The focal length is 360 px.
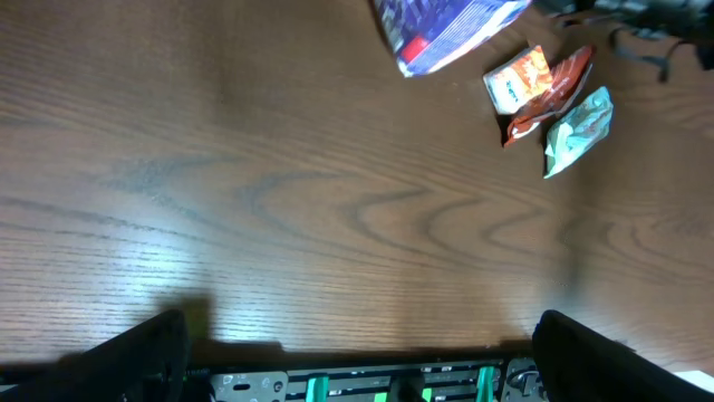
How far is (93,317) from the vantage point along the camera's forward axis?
312 mm

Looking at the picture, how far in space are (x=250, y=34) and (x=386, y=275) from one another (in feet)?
0.96

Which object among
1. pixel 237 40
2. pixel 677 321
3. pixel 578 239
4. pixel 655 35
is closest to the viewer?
pixel 655 35

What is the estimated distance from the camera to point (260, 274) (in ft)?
1.20

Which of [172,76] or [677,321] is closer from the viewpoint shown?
[172,76]

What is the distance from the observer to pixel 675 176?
65.2cm

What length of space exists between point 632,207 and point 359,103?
527 millimetres

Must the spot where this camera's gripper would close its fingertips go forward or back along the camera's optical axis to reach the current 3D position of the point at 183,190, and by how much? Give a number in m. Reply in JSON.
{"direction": "forward", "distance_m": 0.233}

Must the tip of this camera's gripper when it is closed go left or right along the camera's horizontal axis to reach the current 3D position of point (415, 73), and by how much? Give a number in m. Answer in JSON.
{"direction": "right", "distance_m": 0.059}

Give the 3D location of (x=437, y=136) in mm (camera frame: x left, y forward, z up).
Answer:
(-94, 432, 78)

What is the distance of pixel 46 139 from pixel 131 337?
0.30 meters

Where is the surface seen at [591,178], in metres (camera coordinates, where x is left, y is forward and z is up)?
(-0.361, 0.558, 0.037)

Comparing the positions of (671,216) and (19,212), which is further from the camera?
(671,216)

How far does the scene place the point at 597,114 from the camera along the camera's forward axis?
49.8 cm

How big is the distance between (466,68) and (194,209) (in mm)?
345

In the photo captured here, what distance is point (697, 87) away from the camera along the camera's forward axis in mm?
644

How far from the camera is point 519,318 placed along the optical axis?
528 mm

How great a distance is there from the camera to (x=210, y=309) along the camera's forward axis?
0.35 m

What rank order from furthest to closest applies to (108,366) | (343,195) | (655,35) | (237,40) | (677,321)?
(677,321), (343,195), (237,40), (655,35), (108,366)

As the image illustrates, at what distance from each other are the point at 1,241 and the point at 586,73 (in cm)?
65.5

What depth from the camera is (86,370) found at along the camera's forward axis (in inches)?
2.48

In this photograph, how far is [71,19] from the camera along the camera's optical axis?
28.0 cm

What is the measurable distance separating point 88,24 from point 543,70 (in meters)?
0.46

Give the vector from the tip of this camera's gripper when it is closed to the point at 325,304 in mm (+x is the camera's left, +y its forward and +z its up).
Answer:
(36, 304, -79)

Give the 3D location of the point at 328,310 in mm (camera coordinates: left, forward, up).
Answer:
(34, 402, -121)

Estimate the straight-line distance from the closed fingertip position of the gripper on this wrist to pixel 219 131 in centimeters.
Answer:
28.9

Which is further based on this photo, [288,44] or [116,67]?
[288,44]
